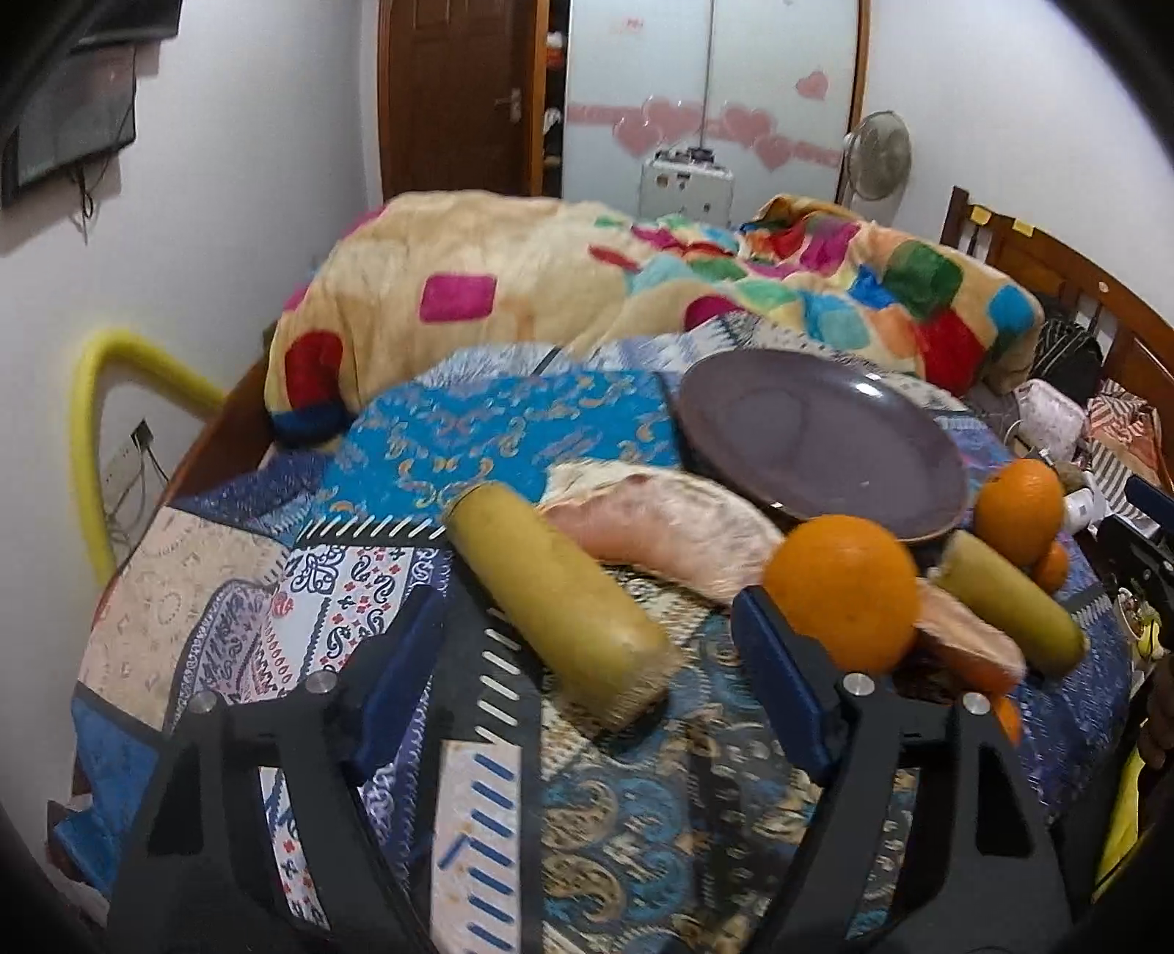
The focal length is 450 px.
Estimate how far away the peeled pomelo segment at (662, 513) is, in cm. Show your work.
True size ≈ 4.6 cm
Edges: (643, 570), (677, 471)
Apparent size = √((677 − 643)² + (570 − 471)²) = 105 px
Distance = focal length × true size ÷ apparent size = 450 × 4.6 ÷ 105 = 19.7 cm
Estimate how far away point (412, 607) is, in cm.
9.3
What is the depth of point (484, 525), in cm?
16.5
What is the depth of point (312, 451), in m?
0.506
